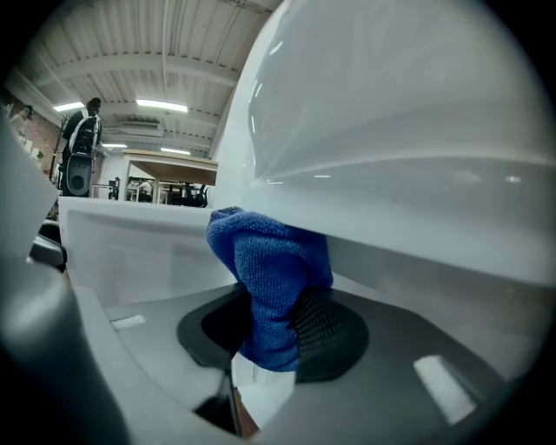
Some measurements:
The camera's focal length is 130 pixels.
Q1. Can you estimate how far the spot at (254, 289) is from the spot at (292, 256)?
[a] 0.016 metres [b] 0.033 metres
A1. b

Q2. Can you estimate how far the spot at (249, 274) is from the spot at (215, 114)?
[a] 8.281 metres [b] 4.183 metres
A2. b

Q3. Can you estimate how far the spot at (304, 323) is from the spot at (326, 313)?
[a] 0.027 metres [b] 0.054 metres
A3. a

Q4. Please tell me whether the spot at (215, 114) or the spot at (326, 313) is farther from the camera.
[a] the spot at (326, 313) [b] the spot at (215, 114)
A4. b

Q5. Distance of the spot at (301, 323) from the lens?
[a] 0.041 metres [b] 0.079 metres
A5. b

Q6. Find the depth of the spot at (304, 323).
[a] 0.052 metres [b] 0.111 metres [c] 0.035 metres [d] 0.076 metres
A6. d

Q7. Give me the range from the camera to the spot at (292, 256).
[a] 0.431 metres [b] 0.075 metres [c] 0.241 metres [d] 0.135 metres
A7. b

